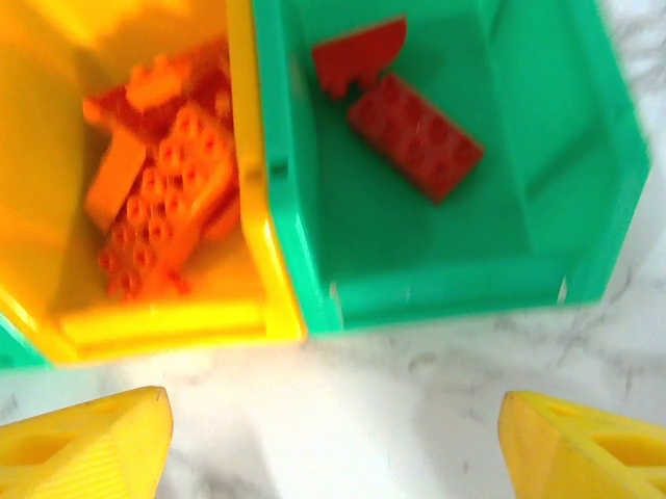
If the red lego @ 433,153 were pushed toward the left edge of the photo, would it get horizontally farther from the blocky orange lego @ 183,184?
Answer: No.
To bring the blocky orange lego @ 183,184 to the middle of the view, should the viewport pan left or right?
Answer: Left.
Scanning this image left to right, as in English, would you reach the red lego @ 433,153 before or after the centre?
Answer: After.
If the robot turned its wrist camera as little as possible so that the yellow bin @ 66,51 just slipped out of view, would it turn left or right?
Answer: Right.
